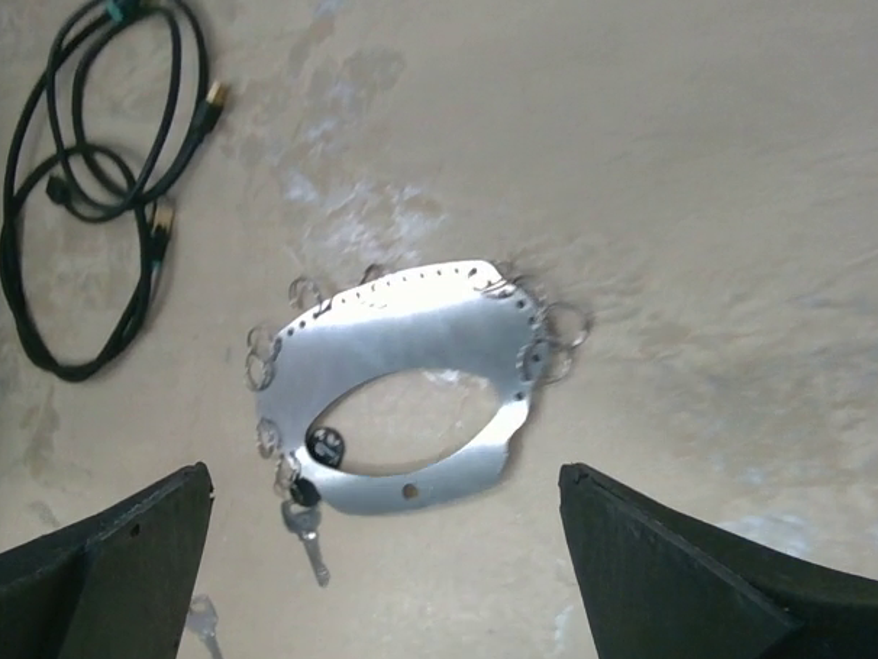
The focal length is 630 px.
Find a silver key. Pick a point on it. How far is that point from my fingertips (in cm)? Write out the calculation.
Where the fingertips would meet: pixel (384, 467), depth ~ 14.8 cm
Silver key: pixel (302, 522), depth ~ 35.9 cm
Forward = object depth - fingertip depth = 35.9 - 14.8 = 21.1 cm
Right of the fingertips ~ -5.0 cm
Down from the fingertips ~ 6.9 cm
Straight-line distance = sqrt(forward**2 + right**2 + down**2) = sqrt(21.1**2 + (-5.0)**2 + 6.9**2) = 22.8 cm
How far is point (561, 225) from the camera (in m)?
0.292
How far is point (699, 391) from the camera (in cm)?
26.6
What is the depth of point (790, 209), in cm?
25.0
